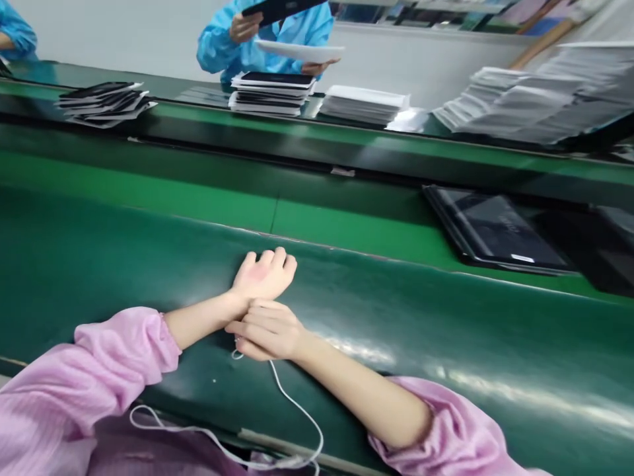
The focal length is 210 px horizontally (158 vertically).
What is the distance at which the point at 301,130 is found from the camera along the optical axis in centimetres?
79.0

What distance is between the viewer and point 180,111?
2.020ft

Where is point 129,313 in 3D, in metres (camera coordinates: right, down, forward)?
(-0.206, 0.123, 0.182)

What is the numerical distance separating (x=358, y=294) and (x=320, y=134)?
72.2 centimetres

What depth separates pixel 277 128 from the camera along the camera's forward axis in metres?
0.756

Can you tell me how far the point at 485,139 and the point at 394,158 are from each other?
0.265 meters

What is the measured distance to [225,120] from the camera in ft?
2.242

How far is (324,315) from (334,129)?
79.4 centimetres

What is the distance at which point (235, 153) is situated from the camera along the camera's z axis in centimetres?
53.5

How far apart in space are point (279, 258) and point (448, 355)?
27.8cm

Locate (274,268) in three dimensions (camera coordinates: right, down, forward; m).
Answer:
(-0.055, 0.058, 0.305)

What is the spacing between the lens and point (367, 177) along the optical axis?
2.171 feet

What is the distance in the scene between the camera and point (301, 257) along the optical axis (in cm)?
39.0

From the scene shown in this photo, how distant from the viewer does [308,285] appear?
0.374 m

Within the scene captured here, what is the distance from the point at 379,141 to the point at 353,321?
0.805 m

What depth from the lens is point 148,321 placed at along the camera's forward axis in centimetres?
17.6

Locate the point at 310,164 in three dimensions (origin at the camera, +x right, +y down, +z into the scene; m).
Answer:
(-0.018, -0.256, 0.613)
